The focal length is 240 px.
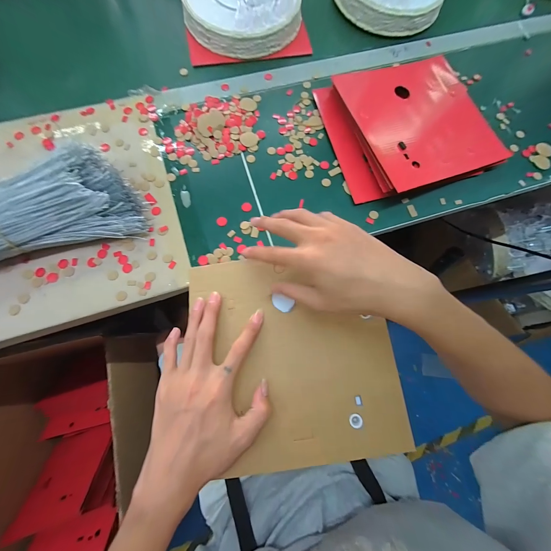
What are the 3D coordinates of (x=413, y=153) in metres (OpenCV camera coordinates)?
(0.209, -0.185, 0.371)

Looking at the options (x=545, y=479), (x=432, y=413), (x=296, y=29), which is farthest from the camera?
(x=432, y=413)

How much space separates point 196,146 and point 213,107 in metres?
0.081

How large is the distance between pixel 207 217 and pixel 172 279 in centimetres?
10.2

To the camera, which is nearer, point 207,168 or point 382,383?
point 382,383

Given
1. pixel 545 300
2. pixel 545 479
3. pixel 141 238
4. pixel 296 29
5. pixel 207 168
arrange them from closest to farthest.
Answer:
pixel 545 479
pixel 141 238
pixel 207 168
pixel 296 29
pixel 545 300

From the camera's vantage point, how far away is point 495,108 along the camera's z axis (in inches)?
17.55

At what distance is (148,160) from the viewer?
380 millimetres

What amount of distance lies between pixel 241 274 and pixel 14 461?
83.8 cm

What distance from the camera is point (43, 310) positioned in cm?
31.9

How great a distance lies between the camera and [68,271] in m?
0.331

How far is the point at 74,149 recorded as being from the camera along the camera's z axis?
12.05 inches

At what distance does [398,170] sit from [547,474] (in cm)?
35.9

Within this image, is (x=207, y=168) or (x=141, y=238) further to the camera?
(x=207, y=168)

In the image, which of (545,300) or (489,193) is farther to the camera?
(545,300)

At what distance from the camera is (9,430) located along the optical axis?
0.616 metres

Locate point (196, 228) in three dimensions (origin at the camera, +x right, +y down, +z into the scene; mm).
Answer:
(-115, -68, 357)

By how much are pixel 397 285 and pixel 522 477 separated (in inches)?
8.69

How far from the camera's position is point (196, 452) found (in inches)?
8.30

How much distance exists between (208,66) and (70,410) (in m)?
0.932

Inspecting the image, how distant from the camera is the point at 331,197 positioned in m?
0.381

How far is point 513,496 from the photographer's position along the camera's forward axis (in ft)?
0.745

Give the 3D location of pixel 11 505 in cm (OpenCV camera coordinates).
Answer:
(-63.5, 55.5, 58.8)
